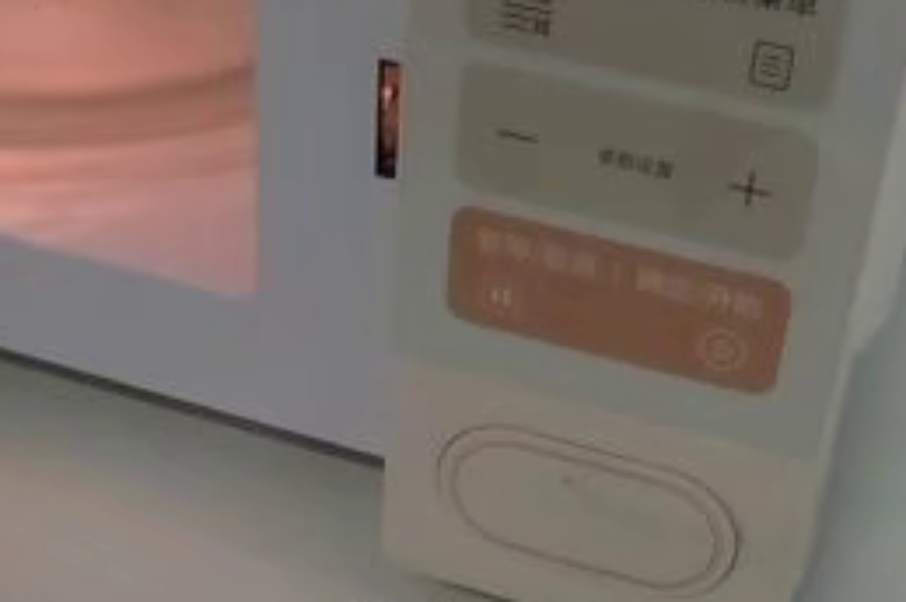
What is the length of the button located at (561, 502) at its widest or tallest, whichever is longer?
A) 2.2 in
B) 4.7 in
A)
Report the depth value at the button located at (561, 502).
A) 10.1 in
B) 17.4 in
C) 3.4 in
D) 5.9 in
A)
